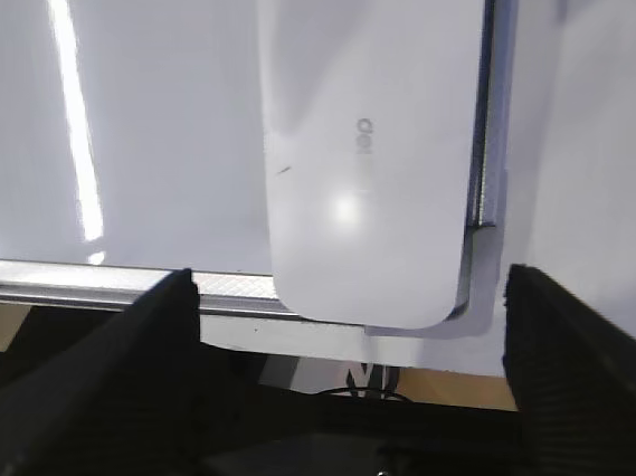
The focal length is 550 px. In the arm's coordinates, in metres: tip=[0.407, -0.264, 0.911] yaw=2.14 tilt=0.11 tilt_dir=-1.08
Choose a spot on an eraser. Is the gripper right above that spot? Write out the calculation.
Eraser: pixel (370, 130)
Where the gripper would land: (363, 206)
Error right in the image ~ 0.002 m
Error up in the image ~ 0.024 m
Image right, in the arm's axes = (cos(yaw), sin(yaw)) = (cos(2.14), sin(2.14)) = (-0.539, 0.842)
Image up, in the arm's axes = (-sin(yaw), cos(yaw)) = (-0.842, -0.539)
Move = error right * image right + error up * image up = 0.002 * (-0.539, 0.842) + 0.024 * (-0.842, -0.539) = (-0.021, -0.011) m
Target = tip + move = (0.407, -0.264) + (-0.021, -0.011) = (0.386, -0.275) m
Distance to move = sqrt((-0.021)**2 + (-0.011)**2) = 0.024 m
Lined up (within 0.02 m)? 0.024 >= 0.02, so no
